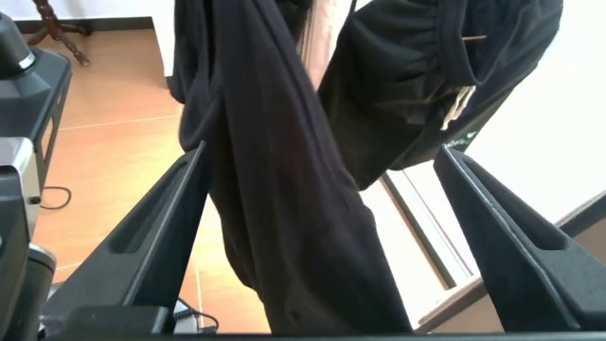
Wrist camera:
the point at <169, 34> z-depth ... 1.71 metres
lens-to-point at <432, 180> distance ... 1.51 metres
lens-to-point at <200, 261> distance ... 1.20 metres
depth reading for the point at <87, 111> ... 1.69 metres
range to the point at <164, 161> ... 1.51 metres
